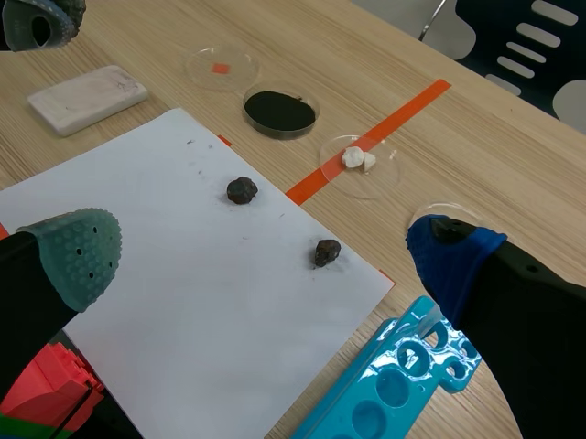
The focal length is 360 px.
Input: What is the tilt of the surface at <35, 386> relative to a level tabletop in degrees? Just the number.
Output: 34
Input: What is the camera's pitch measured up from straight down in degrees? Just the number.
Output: 34
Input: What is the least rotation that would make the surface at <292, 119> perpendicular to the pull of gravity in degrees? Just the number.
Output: 3
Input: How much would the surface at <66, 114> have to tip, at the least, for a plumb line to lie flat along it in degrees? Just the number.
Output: 87
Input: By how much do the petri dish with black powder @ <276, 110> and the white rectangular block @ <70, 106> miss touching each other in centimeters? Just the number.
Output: 10.5
